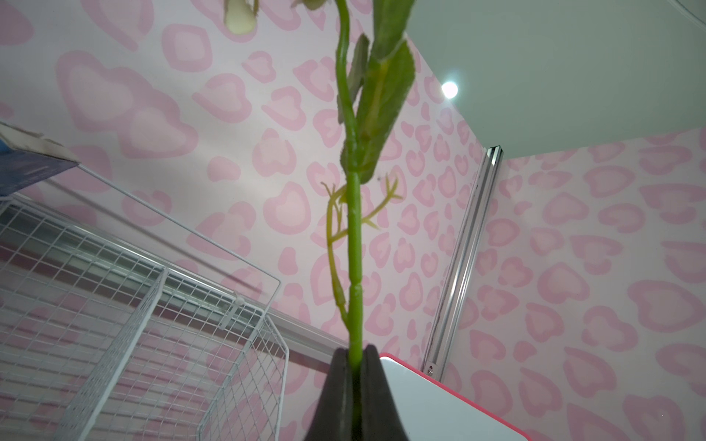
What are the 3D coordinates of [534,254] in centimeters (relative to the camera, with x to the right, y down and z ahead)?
(37.8, 6.3, 50.8)

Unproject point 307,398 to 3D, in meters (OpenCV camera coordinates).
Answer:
(-0.063, 0.244, 0.366)

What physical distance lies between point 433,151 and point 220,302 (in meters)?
0.496

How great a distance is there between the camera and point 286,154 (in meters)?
0.359

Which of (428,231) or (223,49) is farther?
(428,231)

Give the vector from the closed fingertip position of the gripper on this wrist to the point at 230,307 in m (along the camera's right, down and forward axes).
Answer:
(-0.129, 0.035, 0.169)

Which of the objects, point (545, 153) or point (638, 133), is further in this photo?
point (545, 153)

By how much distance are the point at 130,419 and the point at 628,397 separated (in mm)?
615

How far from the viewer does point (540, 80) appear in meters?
0.476

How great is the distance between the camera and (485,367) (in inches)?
18.51

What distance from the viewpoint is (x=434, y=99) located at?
0.564 m

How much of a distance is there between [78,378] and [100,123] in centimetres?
22.7

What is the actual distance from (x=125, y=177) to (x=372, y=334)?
15.91 inches

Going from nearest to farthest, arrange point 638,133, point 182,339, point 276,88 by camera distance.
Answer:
point 182,339 < point 276,88 < point 638,133

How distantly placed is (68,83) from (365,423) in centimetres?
35.9

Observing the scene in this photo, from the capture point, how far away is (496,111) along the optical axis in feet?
1.867

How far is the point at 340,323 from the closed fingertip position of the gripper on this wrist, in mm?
329

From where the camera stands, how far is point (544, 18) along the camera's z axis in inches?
15.71

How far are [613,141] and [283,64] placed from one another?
0.660 m

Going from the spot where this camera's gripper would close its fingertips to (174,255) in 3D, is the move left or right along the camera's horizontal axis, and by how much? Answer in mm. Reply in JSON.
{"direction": "left", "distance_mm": 197}

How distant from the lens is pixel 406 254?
1.646 ft

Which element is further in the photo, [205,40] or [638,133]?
[638,133]

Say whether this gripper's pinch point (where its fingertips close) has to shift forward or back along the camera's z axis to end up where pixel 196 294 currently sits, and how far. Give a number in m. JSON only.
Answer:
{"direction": "forward", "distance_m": 0.159}

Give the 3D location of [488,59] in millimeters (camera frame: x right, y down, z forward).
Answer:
(272, -295, 485)

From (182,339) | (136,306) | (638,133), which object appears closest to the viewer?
(136,306)

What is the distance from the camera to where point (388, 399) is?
0.222ft

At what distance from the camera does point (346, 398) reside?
0.233ft
